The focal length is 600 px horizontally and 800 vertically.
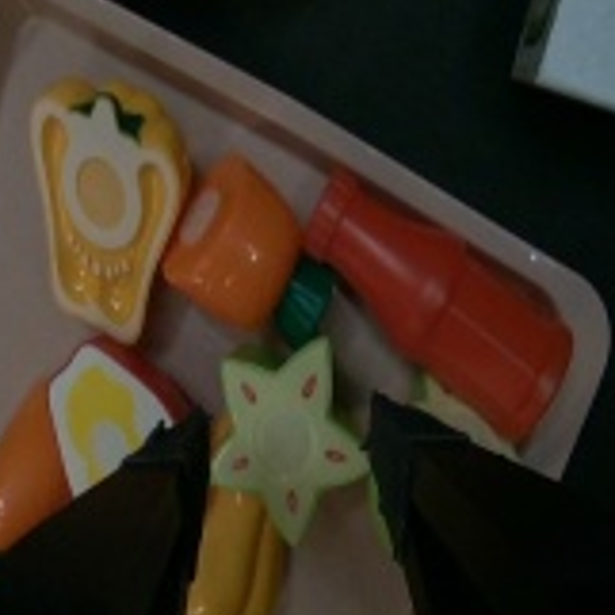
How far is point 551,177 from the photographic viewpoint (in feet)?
0.547

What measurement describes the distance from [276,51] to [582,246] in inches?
3.65

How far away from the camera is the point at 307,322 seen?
0.172 m

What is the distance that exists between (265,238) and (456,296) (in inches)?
2.01

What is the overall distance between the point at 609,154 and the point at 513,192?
24 mm

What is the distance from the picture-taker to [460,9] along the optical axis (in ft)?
0.532

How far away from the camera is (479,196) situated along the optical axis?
0.560ft

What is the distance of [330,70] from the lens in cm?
17.1

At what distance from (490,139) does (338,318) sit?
0.057 meters

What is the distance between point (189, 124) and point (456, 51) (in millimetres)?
77

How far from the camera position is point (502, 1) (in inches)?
6.31

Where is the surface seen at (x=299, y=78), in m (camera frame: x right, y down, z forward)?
(-0.002, -0.048, 0.173)

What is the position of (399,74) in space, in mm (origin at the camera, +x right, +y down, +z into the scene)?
(24, -47, 168)

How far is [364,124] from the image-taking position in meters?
0.172

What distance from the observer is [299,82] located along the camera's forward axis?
173mm

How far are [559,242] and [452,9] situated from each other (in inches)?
2.16

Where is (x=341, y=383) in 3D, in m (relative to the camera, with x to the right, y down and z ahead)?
(0.010, 0.018, 0.189)

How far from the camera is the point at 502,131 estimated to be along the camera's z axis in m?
0.166
